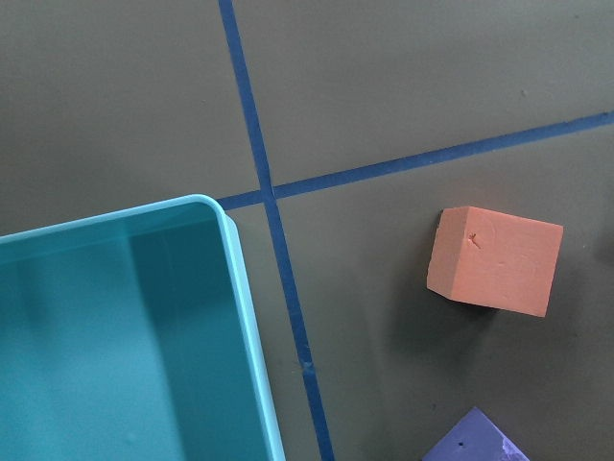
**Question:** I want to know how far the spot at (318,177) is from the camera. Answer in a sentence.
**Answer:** The picture puts the spot at (318,177) at a depth of 13 inches.

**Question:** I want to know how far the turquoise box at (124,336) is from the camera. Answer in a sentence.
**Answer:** The picture puts the turquoise box at (124,336) at a depth of 13 inches.

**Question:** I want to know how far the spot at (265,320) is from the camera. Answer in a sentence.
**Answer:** The picture puts the spot at (265,320) at a depth of 13 inches.

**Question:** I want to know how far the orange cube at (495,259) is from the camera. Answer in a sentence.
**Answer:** The picture puts the orange cube at (495,259) at a depth of 11 inches.

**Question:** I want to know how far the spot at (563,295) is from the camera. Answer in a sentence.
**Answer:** The picture puts the spot at (563,295) at a depth of 14 inches.

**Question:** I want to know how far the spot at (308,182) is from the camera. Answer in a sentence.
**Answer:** The picture puts the spot at (308,182) at a depth of 13 inches.

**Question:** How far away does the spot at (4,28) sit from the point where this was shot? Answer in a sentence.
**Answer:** Relative to the camera, the spot at (4,28) sits at a depth of 13 inches.

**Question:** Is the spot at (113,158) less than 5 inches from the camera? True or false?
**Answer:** false

